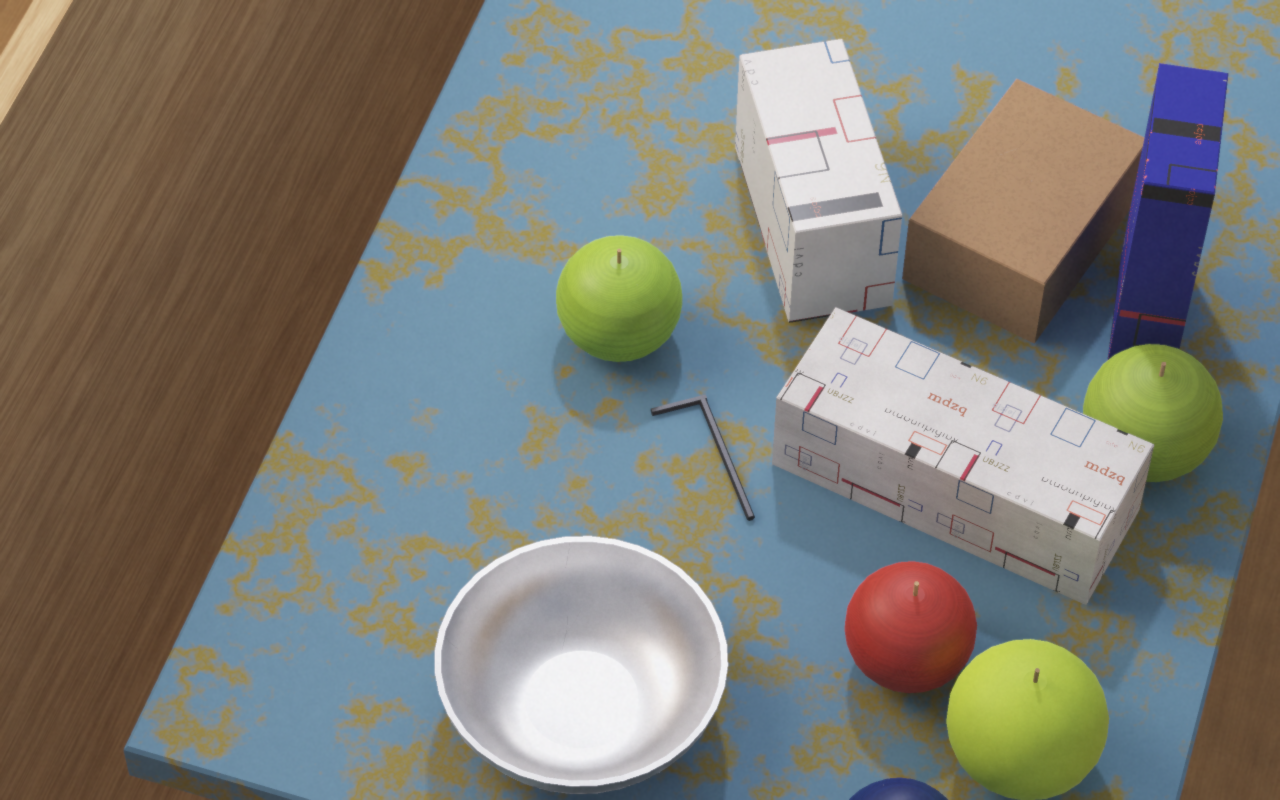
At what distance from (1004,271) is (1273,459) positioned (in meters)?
1.087

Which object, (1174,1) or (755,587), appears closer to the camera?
(755,587)

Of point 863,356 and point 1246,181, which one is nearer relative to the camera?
point 863,356

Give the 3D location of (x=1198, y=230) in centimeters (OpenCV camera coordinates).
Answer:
(29.5, -8.9, 173.3)

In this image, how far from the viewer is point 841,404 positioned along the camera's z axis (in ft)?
5.746

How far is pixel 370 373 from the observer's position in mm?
1840

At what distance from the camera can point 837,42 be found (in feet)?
6.167

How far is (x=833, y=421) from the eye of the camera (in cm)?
174.5

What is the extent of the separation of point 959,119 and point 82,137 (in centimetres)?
51.7

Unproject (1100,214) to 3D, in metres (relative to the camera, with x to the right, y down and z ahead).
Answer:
(0.260, -0.105, 1.852)

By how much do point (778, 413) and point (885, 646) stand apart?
0.513ft

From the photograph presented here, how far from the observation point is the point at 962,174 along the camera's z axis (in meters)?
1.858

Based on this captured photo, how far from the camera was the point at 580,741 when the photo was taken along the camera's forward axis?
169.6 cm

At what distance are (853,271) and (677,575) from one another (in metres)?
0.229

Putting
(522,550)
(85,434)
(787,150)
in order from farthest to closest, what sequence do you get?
(85,434) > (787,150) > (522,550)

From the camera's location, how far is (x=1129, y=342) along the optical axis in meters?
1.819

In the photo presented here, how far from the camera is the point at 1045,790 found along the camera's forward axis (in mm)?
1644
